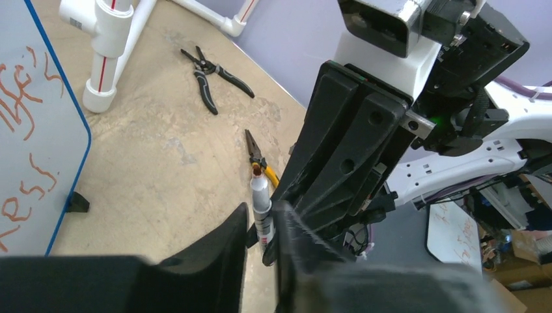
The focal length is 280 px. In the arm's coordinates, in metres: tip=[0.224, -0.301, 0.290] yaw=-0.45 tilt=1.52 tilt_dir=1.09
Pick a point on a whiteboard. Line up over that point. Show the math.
Whiteboard: pixel (45, 130)
Where the gripper would land: (149, 300)
Offset right in the picture: about -0.149 m
Offset up in the picture: about 0.109 m
Picture right, in the arm's axes = (cos(yaw), sin(yaw)) = (cos(-0.45), sin(-0.45)) = (0.900, -0.435)
Picture up, in the arm's axes = (-sin(yaw), cos(yaw)) = (0.435, 0.900)
Move = offset right * picture right + offset up * picture up = -0.149 * (0.900, -0.435) + 0.109 * (0.435, 0.900) = (-0.087, 0.163) m
Target = tip + move = (0.224, -0.301) + (-0.087, 0.163) = (0.137, -0.138) m
Length of the move = sqrt((-0.087)^2 + 0.163^2) = 0.185 m
Lined up already (within 0.02 m)? 0.185 >= 0.02, so no
